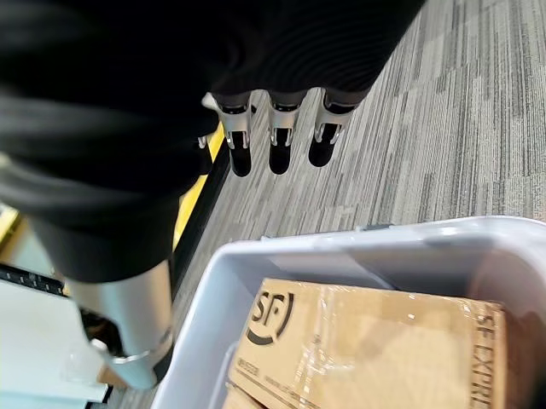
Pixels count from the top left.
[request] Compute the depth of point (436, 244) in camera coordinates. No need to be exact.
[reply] Approximately 14 centimetres.
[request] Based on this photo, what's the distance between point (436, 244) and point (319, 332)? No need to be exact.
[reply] Roughly 10 centimetres in a straight line.
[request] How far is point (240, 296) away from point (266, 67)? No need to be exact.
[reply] 28 centimetres or so.
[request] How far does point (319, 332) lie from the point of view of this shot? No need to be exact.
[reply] I'd say 20 centimetres.
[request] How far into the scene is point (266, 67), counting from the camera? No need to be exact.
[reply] Approximately 7 centimetres.
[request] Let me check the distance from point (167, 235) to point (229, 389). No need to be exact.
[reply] Just about 24 centimetres.
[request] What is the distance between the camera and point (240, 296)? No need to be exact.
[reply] That's 32 centimetres.
